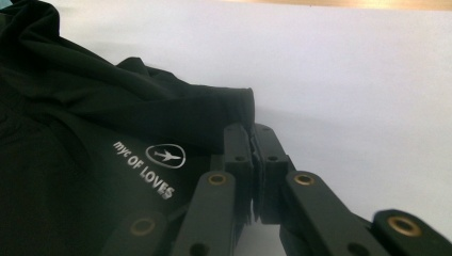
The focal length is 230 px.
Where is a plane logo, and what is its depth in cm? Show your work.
Location: (165, 155)
Edge pixels: (146, 156), (184, 156)
Size in the image = 184 − 146 = 38 px
Actual size ≈ 2.5 cm
Depth = focal length × actual size ÷ size in the image = 230 × 2.5 ÷ 38 = 15.1 cm
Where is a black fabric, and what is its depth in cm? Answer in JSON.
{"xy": [89, 109], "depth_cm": 17.7}
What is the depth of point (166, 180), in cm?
13.0
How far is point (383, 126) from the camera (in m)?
0.164
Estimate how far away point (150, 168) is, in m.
0.138
